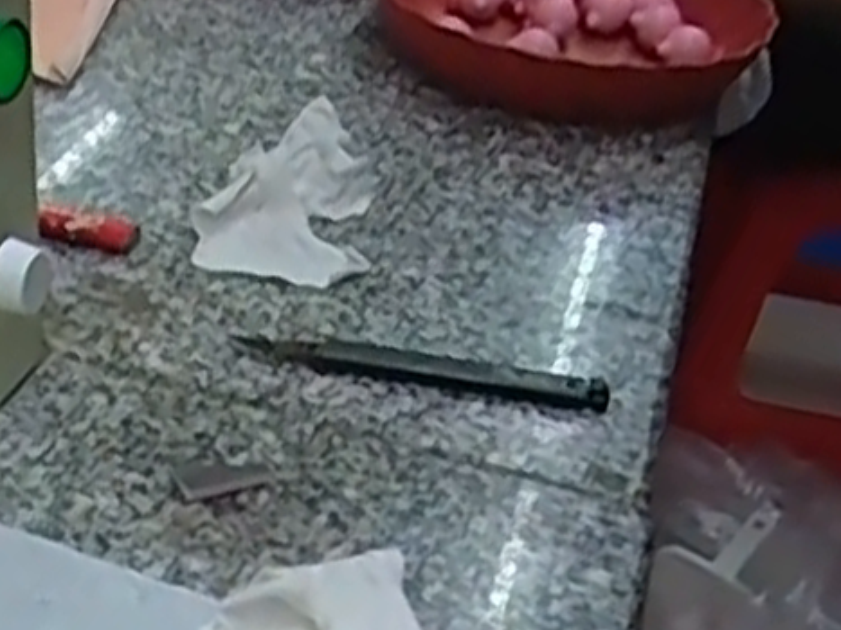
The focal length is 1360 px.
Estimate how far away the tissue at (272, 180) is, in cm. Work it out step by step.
Edge pixels: (318, 96), (318, 289)
Real span ≈ 9.6 cm
Span in pixels = 289 - 96 = 193 px
Distance from the camera = focal length * real span / span in pixels = 1360 * 9.6 / 193 = 67.6 cm
